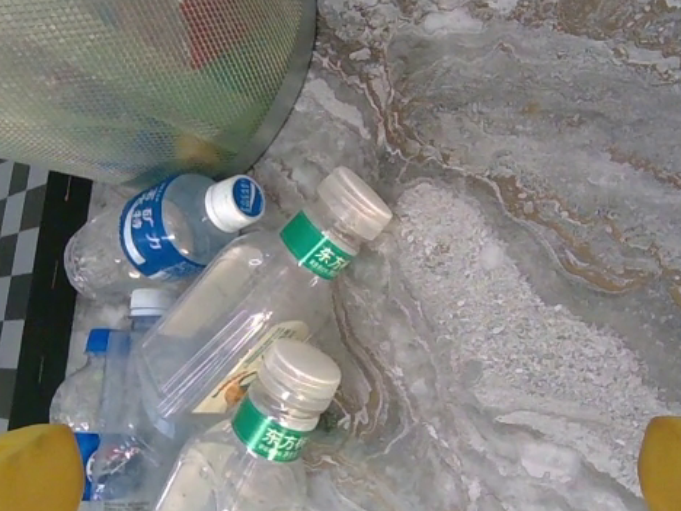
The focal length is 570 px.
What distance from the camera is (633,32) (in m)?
0.245

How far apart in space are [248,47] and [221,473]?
0.769 ft

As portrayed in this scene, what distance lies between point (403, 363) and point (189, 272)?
0.154 meters

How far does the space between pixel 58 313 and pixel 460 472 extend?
1.252ft

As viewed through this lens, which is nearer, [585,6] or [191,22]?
[585,6]

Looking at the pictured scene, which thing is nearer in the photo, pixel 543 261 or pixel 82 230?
pixel 543 261

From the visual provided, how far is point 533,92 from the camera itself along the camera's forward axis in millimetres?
271

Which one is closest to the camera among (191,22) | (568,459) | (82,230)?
(568,459)

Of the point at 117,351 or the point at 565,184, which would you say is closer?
the point at 565,184

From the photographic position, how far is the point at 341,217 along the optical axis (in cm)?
28.6

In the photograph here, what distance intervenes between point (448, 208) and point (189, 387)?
163 millimetres

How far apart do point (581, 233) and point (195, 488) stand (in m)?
0.221

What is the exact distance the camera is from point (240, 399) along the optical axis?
0.306 metres

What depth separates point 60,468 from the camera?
0.300ft

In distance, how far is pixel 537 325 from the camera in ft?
0.822

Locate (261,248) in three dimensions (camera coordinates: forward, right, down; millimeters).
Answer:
(303, -42, -4)

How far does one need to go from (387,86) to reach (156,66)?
0.423 ft

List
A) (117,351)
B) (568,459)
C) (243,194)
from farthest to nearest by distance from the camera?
(117,351) > (243,194) > (568,459)

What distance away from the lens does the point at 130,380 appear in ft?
1.144

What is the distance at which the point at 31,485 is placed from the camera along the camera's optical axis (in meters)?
0.084

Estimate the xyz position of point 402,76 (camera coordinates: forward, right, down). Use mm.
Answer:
(324, 36, -104)

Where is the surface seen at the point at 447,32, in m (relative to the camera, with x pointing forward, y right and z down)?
(0.309, 0.059, -0.124)

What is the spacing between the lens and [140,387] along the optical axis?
34.2 centimetres
